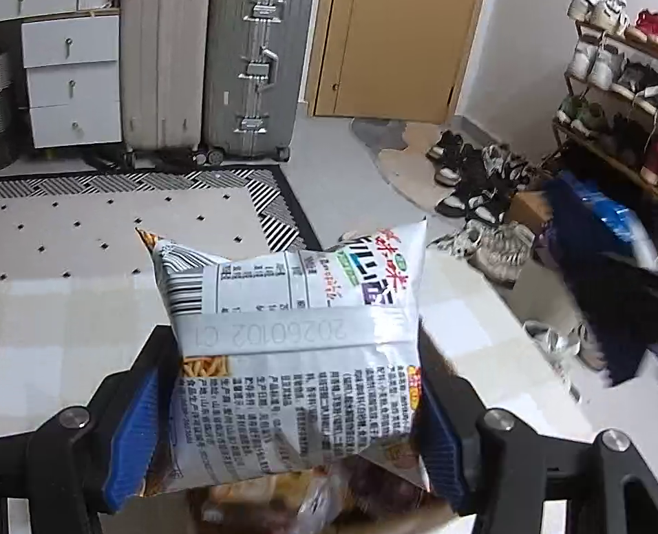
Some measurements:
**How far back from the lens is the silver-white noodle snack bag at [292, 345]?**
101 mm.

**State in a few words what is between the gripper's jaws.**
A printed snack bag

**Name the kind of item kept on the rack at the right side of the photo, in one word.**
Shoes

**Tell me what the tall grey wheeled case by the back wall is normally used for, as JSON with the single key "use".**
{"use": "carrying clothes and belongings when travelling"}

